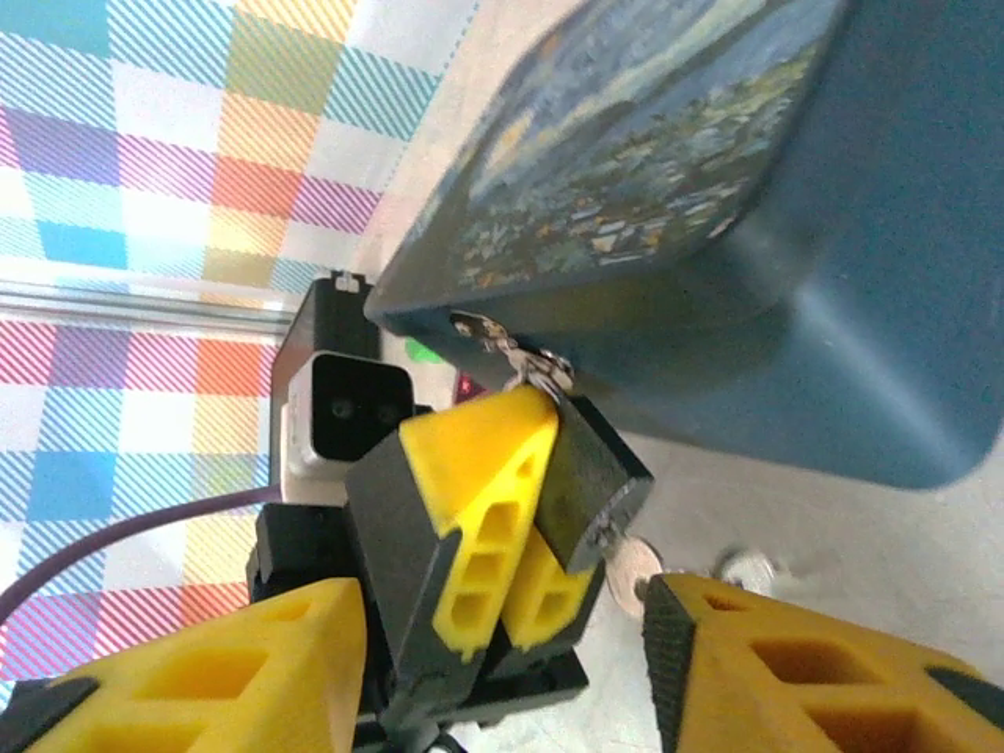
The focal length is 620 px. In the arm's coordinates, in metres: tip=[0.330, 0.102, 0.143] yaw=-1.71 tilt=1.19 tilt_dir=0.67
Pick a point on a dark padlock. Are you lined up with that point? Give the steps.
Dark padlock: pixel (593, 471)
Spot straight below the gripper: (970, 572)
Gap right in the picture ≈ -0.023 m
Gap up in the picture ≈ 0.024 m
Picture right, in the arm's axes = (cos(yaw), sin(yaw)) = (cos(-1.71), sin(-1.71)) = (-0.139, -0.990)
Picture up, in the arm's axes = (-sin(yaw), cos(yaw)) = (0.990, -0.139)
Move = gap right × picture right + gap up × picture up = -0.023 × (-0.139, -0.990) + 0.024 × (0.990, -0.139) = (0.027, 0.019) m
New position = tip + move = (0.330, 0.102) + (0.027, 0.019) = (0.357, 0.121) m
Distance to move = √(0.027² + 0.019²) = 0.033 m
Lined up (within 0.02 m)? 0.033 ≥ 0.02, so no
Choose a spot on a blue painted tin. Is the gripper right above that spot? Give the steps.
Blue painted tin: pixel (675, 204)
Spot straight below the gripper: (970, 572)
Gap right in the picture ≈ 0.027 m, ignoring height (the point only appears left of the landing spot because of the viewpoint)
Gap up in the picture ≈ 0.057 m
Picture right, in the arm's axes = (cos(yaw), sin(yaw)) = (cos(-1.71), sin(-1.71)) = (-0.139, -0.990)
Picture up, in the arm's axes = (-sin(yaw), cos(yaw)) = (0.990, -0.139)
Move = gap right × picture right + gap up × picture up = 0.027 × (-0.139, -0.990) + 0.057 × (0.990, -0.139) = (0.053, -0.035) m
New position = tip + move = (0.330, 0.102) + (0.053, -0.035) = (0.383, 0.067) m
Distance to move = √(0.053² + (-0.035)²) = 0.064 m
Lined up (within 0.02 m)? 0.064 ≥ 0.02, so no
